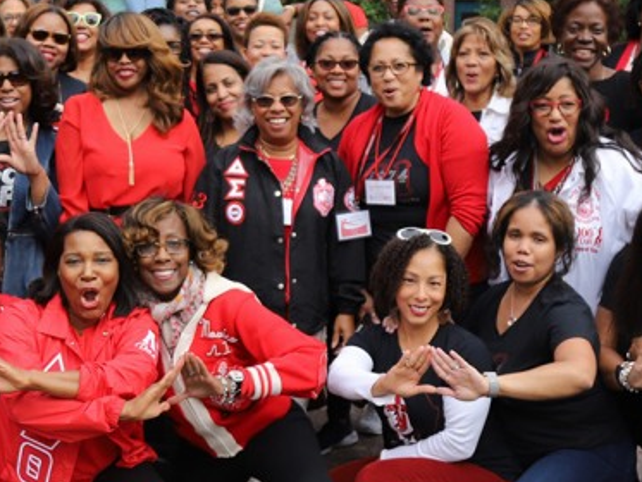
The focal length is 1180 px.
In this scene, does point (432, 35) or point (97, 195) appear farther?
point (432, 35)

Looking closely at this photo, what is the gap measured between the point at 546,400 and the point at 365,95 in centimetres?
198

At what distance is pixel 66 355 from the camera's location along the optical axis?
3.94 m

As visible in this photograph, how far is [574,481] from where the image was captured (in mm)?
4147

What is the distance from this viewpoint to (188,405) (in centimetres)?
403

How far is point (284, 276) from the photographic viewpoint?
4650 mm

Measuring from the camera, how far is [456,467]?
419 cm

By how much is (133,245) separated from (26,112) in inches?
41.7

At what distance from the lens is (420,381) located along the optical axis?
4170 mm

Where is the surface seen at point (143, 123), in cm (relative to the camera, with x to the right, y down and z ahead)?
(-74, -49, 487)

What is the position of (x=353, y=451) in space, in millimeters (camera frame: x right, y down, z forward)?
(145, 986, 5681)

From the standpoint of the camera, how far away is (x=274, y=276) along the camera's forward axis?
463cm

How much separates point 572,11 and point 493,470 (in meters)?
2.42

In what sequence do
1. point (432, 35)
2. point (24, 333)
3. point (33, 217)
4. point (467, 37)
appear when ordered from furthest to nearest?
point (432, 35) → point (467, 37) → point (33, 217) → point (24, 333)

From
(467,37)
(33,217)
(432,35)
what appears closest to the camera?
(33,217)

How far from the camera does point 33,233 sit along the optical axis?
4619mm

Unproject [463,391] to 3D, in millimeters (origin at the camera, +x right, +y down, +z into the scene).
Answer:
(455, 483, 3928)

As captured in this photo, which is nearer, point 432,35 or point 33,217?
point 33,217

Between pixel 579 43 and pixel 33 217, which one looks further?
pixel 579 43

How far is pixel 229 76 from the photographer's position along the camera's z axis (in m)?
5.09

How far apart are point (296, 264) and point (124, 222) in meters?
0.80

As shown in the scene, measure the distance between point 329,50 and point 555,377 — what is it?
5.93ft

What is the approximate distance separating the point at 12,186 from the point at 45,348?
3.11 feet
